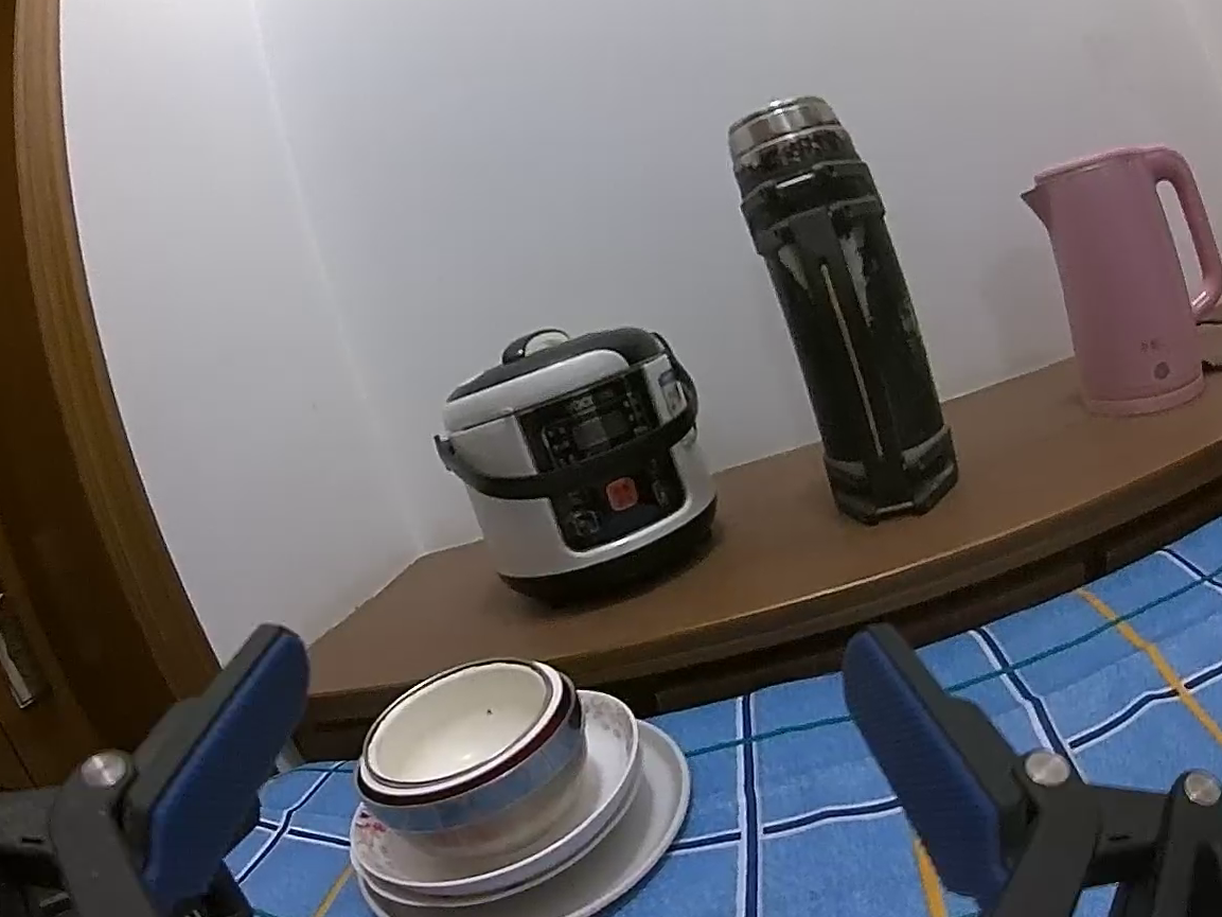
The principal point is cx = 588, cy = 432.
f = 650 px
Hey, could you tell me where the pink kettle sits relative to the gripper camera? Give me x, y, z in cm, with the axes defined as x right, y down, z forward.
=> 47.3, -12.6, 41.0
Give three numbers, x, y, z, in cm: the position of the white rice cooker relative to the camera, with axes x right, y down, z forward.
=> 0.5, 0.6, 49.0
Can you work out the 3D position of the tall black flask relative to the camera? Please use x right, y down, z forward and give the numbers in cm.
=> 17.4, -18.0, 42.3
